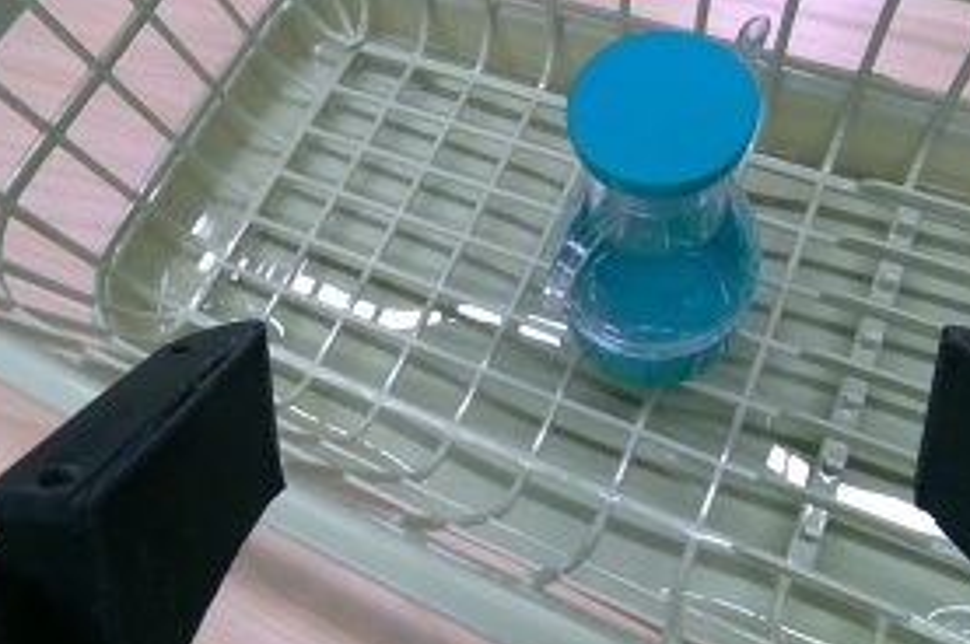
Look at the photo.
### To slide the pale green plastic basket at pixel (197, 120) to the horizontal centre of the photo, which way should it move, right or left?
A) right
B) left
A) right

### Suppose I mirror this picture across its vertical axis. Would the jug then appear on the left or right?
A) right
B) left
B) left

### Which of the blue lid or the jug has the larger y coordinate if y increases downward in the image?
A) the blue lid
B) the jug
B) the jug

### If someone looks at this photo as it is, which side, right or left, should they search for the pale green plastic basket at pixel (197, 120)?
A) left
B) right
A) left

